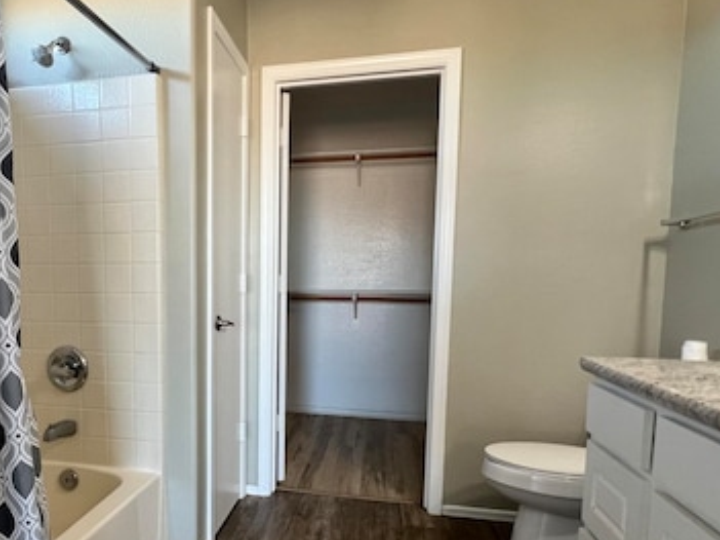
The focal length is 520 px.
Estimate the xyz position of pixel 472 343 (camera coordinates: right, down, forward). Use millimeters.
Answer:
(460, 343, 2422)

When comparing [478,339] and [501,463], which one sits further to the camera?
[478,339]

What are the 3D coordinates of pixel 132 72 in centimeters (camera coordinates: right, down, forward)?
(-79, -67, 173)

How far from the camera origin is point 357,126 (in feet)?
12.8

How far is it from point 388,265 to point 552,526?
228 centimetres

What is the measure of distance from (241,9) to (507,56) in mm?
1149

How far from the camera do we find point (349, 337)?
3961mm

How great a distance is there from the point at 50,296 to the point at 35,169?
1.55ft

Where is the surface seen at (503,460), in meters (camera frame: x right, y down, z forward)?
(0.48, 0.69, 1.93)

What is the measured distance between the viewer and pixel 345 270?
156 inches

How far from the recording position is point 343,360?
3.96m

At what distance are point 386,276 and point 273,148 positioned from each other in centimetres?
175

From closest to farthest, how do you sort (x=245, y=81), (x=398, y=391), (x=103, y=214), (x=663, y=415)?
(x=663, y=415) → (x=103, y=214) → (x=245, y=81) → (x=398, y=391)

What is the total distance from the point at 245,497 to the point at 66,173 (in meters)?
1.67

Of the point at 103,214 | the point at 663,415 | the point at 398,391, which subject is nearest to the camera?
the point at 663,415

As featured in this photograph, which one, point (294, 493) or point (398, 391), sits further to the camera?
point (398, 391)

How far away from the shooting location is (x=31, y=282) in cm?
174

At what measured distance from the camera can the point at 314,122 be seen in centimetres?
391

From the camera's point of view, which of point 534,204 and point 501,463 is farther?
point 534,204

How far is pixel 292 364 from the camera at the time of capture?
3.96 m

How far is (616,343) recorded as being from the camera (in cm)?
242

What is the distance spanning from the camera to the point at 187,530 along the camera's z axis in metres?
1.70

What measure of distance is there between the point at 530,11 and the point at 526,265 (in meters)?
1.03
